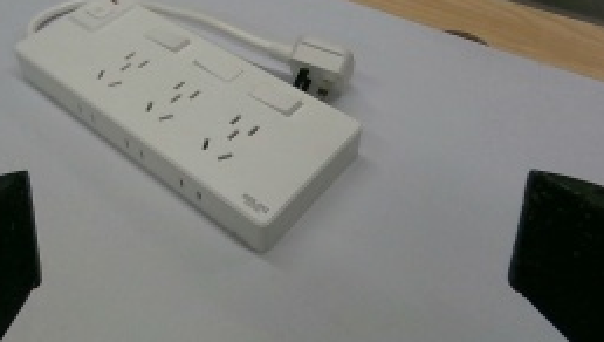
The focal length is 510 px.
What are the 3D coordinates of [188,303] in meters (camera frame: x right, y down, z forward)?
(-0.053, 0.062, 0.234)

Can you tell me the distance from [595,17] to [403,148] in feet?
4.858

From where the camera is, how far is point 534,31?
16.66 inches

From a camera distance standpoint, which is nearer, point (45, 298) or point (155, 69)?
point (45, 298)

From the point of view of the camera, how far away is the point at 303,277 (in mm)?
248

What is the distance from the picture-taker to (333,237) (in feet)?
0.865

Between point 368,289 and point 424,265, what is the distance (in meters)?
0.032

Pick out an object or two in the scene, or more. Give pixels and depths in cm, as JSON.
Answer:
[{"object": "strip", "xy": [188, 113], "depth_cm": 27.6}]

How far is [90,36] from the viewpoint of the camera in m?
0.315

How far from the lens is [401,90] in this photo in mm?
337

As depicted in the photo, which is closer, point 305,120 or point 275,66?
point 305,120

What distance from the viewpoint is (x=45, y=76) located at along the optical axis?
0.297 metres

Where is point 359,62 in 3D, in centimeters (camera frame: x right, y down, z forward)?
(3.8, -7.4, 35.2)

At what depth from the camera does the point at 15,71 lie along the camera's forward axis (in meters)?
0.326

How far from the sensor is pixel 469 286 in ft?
0.830

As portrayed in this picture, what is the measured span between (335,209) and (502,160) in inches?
4.03

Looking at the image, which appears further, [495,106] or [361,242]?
[495,106]

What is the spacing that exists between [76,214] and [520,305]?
222mm
